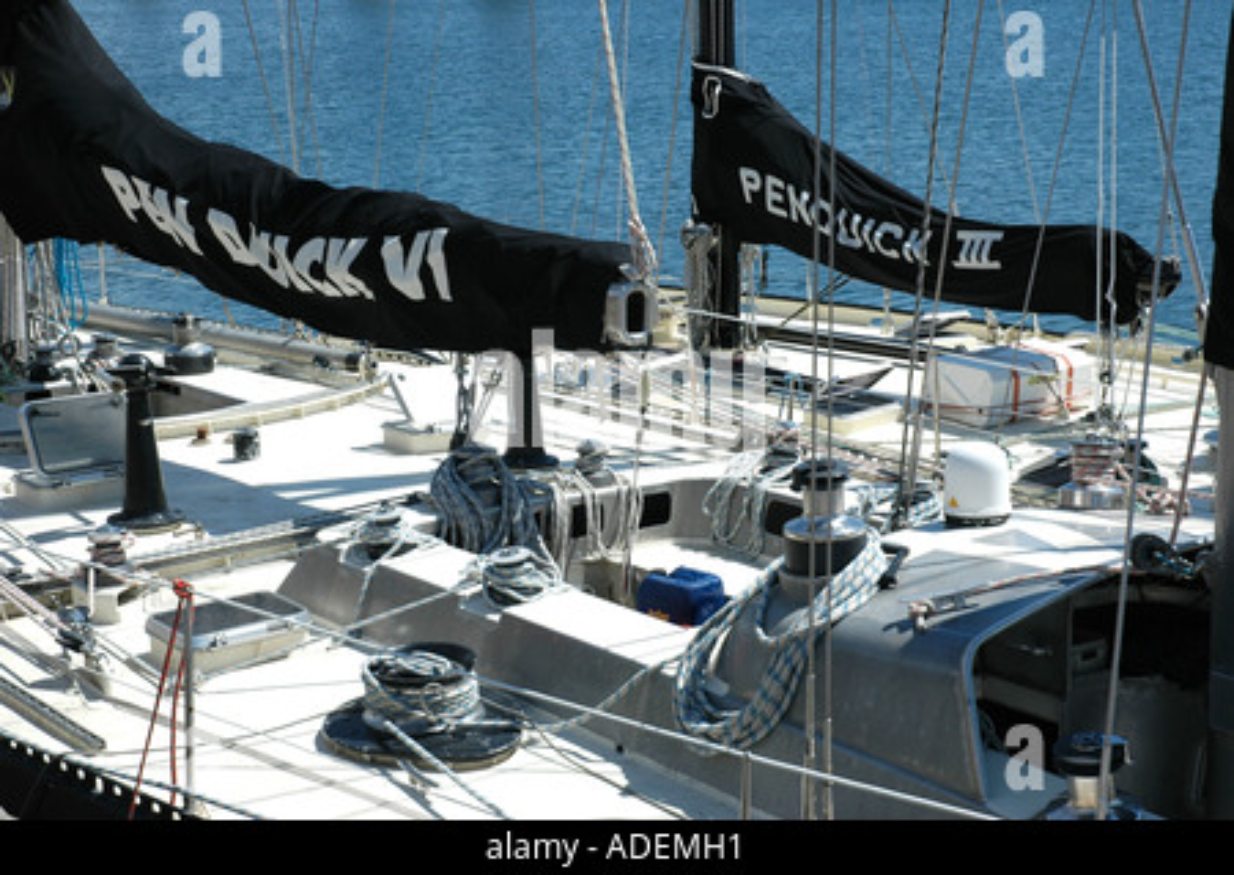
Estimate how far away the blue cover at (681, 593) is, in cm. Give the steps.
Endpoints: (638, 583), (725, 603)
True size: about 37.3 cm
Apparent size = sqrt((725 - 638)^2 + (603 - 583)^2) = 89 px
Focal length: about 1670 px
Depth = focal length * true size / apparent size = 1670 * 37.3 / 89 = 699.9 cm
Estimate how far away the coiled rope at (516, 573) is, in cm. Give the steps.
Endpoints: (481, 595), (548, 562)
True size: about 29.5 cm
Apparent size = sqrt((548 - 481)^2 + (595 - 562)^2) = 75 px
Depth = focal length * true size / apparent size = 1670 * 29.5 / 75 = 656.9 cm
